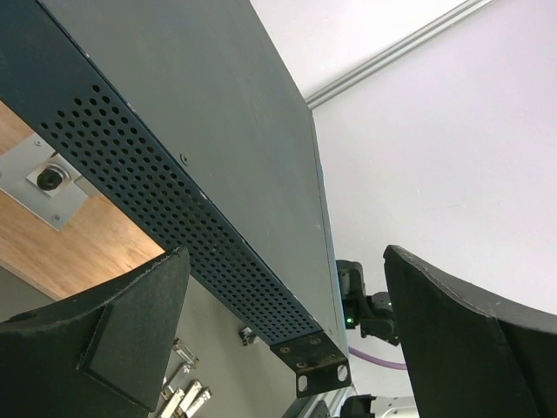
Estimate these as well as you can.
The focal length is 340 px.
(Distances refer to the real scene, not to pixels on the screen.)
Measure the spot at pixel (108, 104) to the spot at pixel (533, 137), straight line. roughly 953 mm
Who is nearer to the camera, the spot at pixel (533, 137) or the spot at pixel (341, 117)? the spot at pixel (533, 137)
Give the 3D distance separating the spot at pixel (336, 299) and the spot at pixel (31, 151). roughly 416 mm
